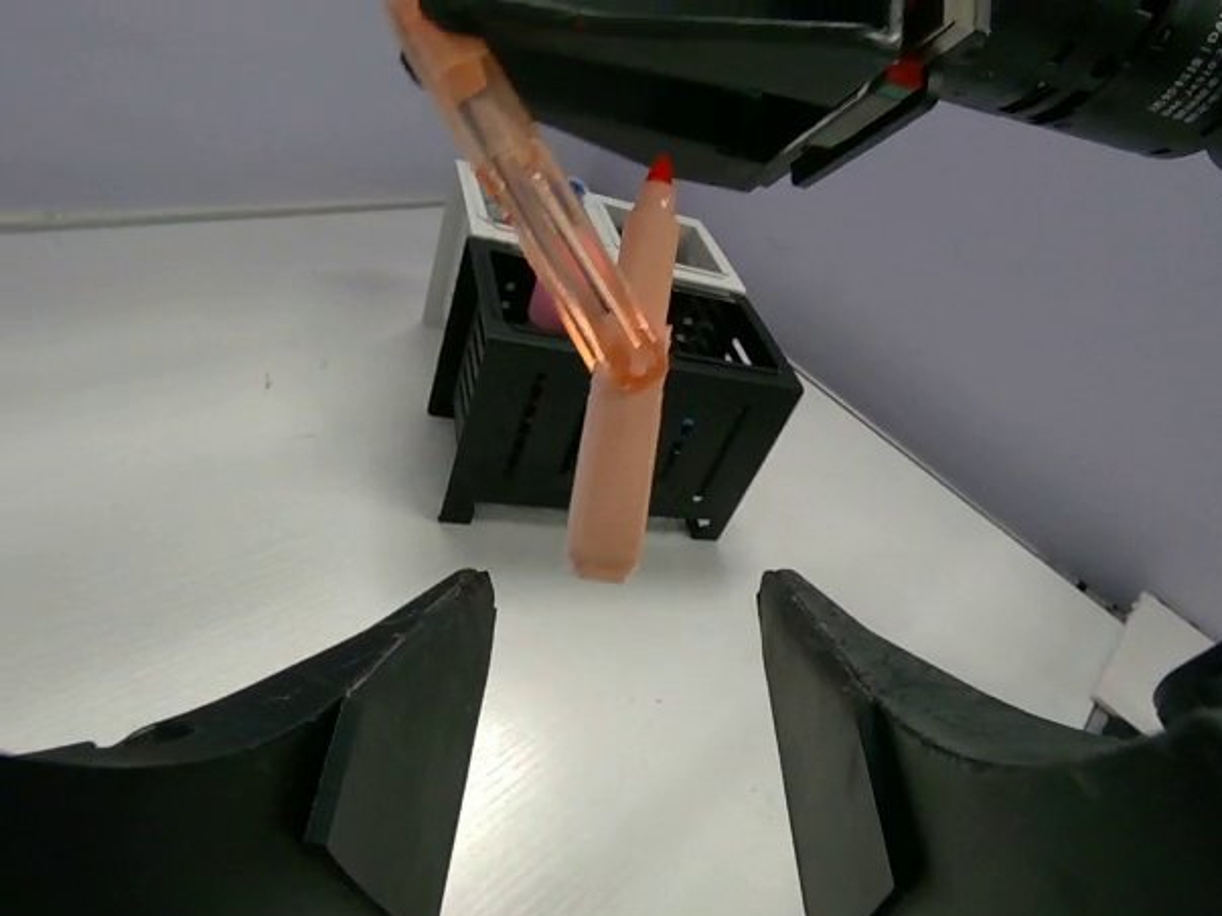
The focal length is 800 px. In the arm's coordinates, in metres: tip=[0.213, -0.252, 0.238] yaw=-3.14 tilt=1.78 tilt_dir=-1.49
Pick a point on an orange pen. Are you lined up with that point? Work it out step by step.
Orange pen: pixel (456, 65)
Going straight down, the gripper lands at: (623, 584)
Gap right in the picture ≈ -0.053 m
Gap up in the picture ≈ 0.042 m
Picture right, in the arm's axes = (cos(yaw), sin(yaw)) = (cos(-3.14), sin(-3.14)) = (-1.000, -0.002)
Picture up, in the arm's axes = (-sin(yaw), cos(yaw)) = (0.002, -1.000)
Move = gap right · picture right + gap up · picture up = -0.053 · (-1.000, -0.002) + 0.042 · (0.002, -1.000) = (0.053, -0.042) m
Goal = tip + move = (0.213, -0.252) + (0.053, -0.042) = (0.266, -0.294) m
Length of the move = √(0.053² + (-0.042)²) = 0.068 m
Lined up (within 0.02 m)? 0.068 ≥ 0.02, so no
